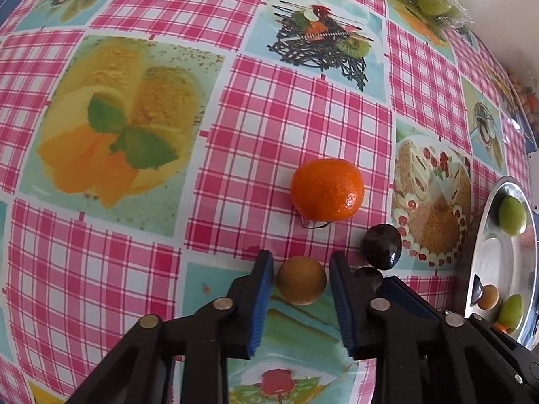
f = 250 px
Question: Please check if the tangerine located at (327, 189)'s width goes beyond 0.02 meters. Answer yes or no.
Answer: Yes

Question: What is the distance between the camera and the silver metal bowl located at (502, 260)? I need it in meters. Use a full sentence.
Answer: The silver metal bowl located at (502, 260) sits 0.225 meters from the camera.

